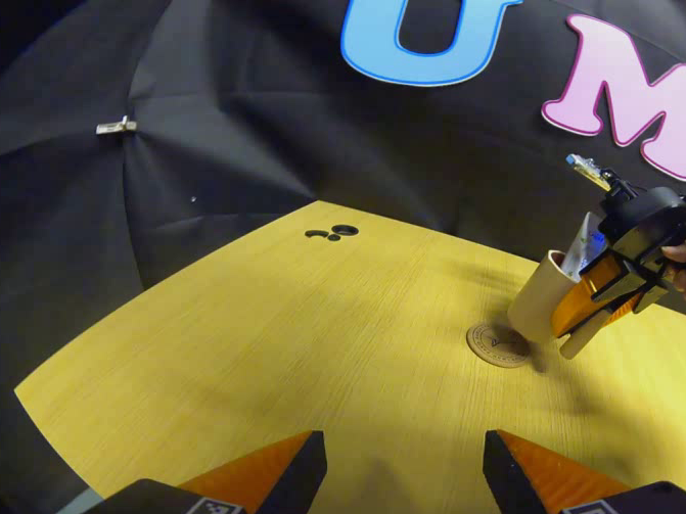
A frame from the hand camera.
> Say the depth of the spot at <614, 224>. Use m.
0.208 m
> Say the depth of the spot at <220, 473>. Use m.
0.096 m
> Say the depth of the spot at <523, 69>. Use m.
0.440 m
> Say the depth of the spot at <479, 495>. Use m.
0.179 m
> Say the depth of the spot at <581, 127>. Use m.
0.450 m
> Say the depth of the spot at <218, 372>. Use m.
0.288 m
